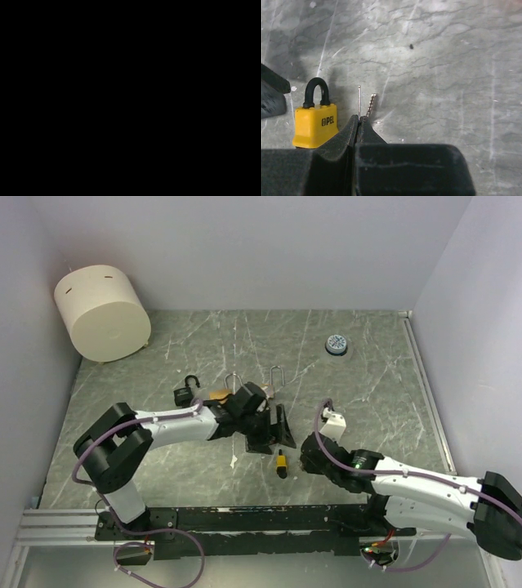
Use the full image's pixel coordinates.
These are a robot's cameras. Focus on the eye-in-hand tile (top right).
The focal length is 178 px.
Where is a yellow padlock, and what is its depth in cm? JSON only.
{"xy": [314, 124], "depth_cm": 15.3}
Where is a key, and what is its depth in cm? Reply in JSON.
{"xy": [359, 100], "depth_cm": 18.2}
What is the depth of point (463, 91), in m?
0.149
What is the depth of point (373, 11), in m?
0.163
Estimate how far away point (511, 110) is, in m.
0.139
